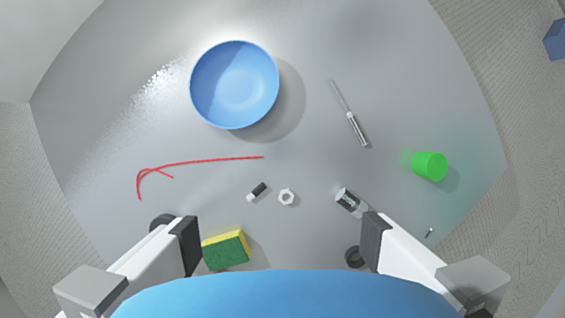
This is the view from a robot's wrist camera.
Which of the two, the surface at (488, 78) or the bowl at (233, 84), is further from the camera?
the surface at (488, 78)
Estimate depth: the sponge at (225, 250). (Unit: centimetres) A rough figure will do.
41 centimetres
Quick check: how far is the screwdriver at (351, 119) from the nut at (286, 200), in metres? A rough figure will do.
0.20 metres
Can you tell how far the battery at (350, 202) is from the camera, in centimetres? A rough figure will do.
41 centimetres
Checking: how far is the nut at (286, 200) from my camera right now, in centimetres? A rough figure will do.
43 centimetres
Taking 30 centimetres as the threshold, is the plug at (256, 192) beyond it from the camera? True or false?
true
